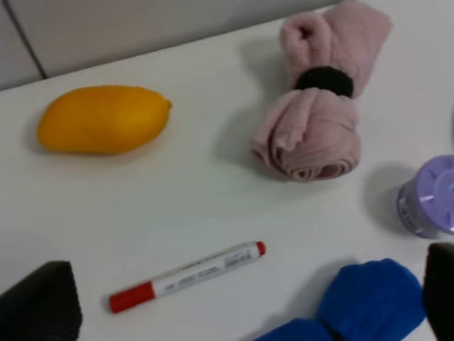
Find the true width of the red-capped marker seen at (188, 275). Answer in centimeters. roughly 1.7 centimeters
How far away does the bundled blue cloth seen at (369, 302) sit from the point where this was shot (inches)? Estimated at 13.2 inches.
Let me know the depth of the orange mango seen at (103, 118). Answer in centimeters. Roughly 35.6 centimeters from the viewpoint.
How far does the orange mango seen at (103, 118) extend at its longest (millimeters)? It's about 106 millimeters long.
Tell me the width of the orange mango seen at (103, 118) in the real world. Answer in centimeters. I'd estimate 5.9 centimeters.
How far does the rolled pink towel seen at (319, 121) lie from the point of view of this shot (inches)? Looks like 13.9 inches.
